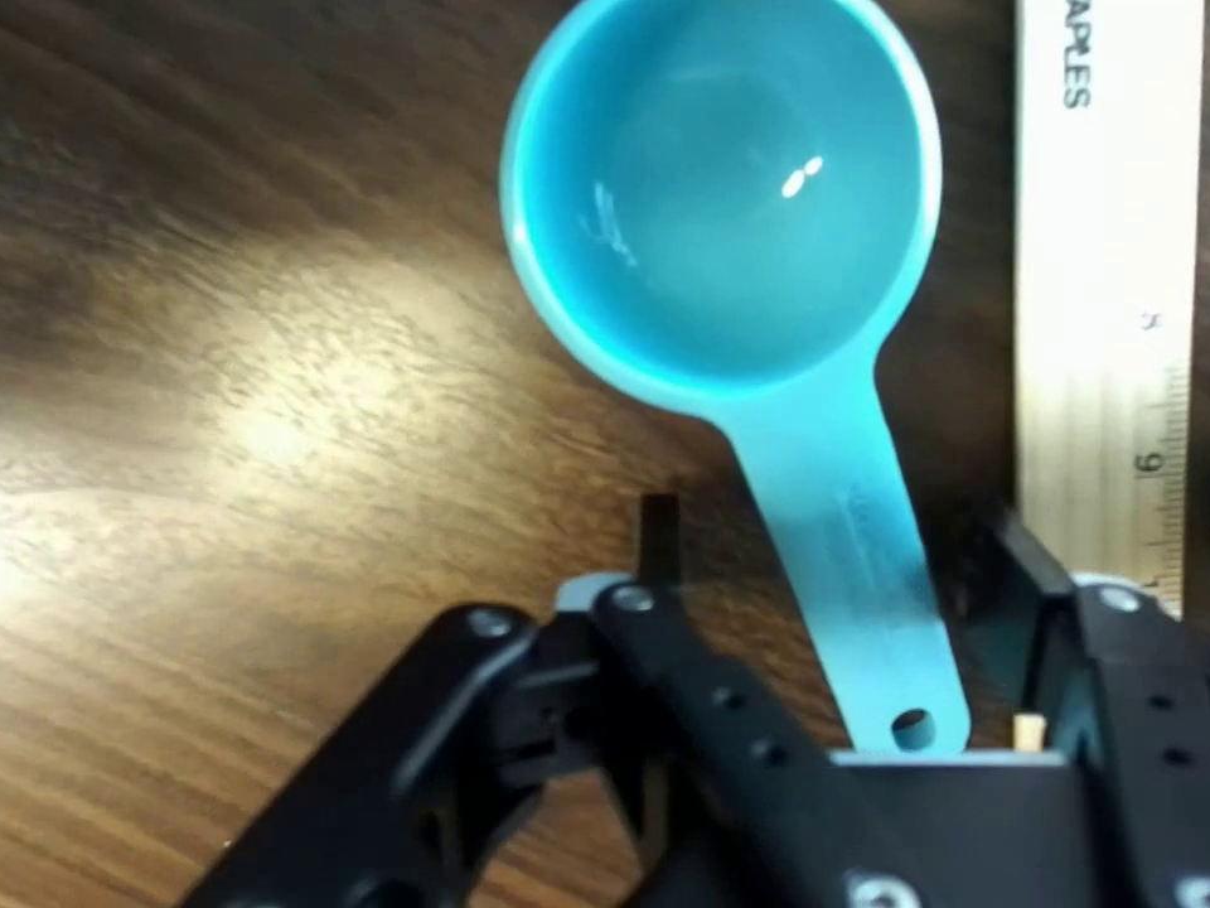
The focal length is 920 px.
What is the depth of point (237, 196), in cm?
16.4
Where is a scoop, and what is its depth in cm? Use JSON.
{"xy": [721, 162], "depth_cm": 15.2}
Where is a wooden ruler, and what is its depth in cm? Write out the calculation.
Location: (1108, 67)
Edge pixels: (1016, 305), (1191, 306)
Size in pixels = √((1191 - 1016)² + (306 - 305)²) = 175 px
Physical size ≈ 2.9 cm
Distance from the camera = focal length × physical size / size in pixels = 920 × 2.9 / 175 = 15.2 cm
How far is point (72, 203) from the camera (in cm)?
16.4
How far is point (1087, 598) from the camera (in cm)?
12.6
